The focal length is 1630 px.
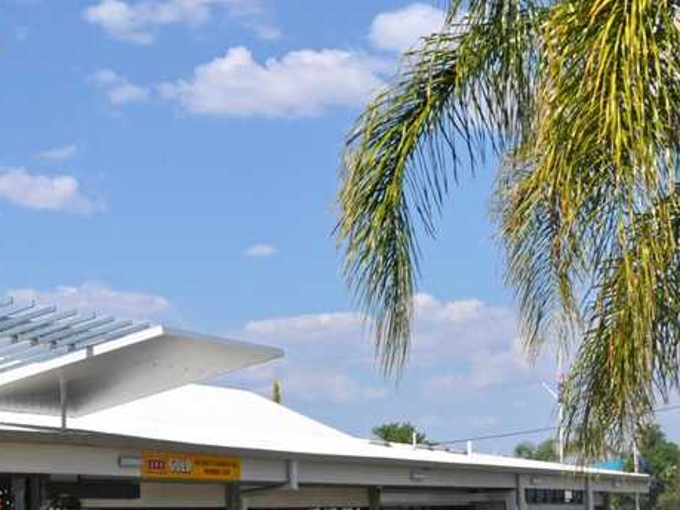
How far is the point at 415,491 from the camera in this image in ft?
128

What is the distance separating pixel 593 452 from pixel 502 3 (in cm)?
452

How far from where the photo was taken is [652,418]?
45.7 feet

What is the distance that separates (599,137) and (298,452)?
72.8 feet

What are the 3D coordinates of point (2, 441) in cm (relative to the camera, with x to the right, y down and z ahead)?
(-473, 261, 2261)

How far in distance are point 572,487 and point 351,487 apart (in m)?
13.5

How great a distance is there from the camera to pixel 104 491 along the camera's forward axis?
26923 mm

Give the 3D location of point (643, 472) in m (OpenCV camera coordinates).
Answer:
(10.34, 7.42, 56.78)

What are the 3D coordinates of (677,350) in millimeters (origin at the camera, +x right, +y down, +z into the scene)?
(3214, 913, 15891)

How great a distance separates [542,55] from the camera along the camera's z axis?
35.2ft

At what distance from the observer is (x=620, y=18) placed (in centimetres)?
994

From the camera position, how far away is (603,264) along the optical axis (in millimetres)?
11331

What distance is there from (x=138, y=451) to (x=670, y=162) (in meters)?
17.5

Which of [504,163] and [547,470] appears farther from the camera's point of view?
[547,470]

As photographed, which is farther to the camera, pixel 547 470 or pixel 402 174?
pixel 547 470

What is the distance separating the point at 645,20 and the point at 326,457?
75.5 feet

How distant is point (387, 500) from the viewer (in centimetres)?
3818

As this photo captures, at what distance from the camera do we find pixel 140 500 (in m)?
29.1

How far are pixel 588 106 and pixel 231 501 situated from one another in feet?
71.4

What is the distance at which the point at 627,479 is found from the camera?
50.8m
